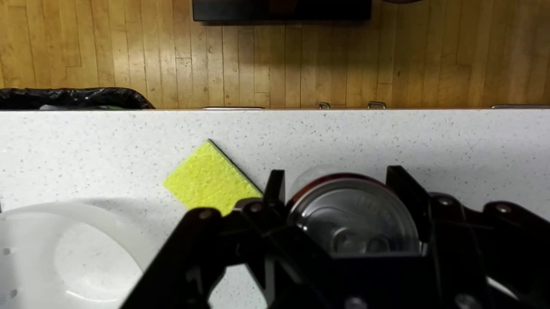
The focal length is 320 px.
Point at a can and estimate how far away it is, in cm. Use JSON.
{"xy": [348, 210], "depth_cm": 12.6}
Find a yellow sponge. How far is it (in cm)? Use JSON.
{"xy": [207, 183], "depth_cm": 35.0}
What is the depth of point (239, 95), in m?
1.180
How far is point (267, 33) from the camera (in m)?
1.145
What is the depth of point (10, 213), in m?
0.311
